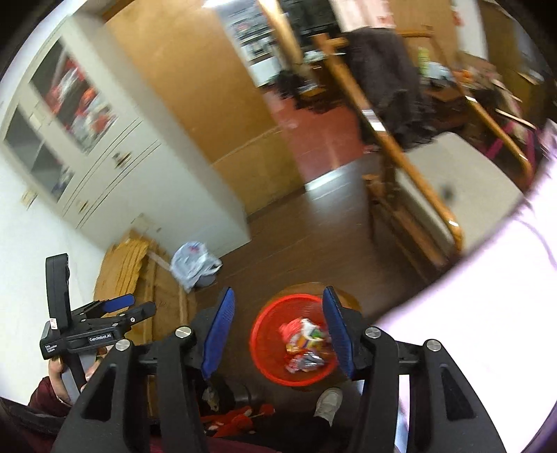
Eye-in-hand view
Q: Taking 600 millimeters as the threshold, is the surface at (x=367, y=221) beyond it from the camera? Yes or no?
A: Yes.
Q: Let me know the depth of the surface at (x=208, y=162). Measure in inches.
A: 49.8 inches.
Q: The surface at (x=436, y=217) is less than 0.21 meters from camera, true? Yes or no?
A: No.
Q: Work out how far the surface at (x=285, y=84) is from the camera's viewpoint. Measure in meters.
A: 2.929 meters.
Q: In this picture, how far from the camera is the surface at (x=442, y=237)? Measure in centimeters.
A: 49.0 centimeters.
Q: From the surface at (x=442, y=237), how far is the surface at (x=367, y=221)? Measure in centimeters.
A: 67.8 centimeters.
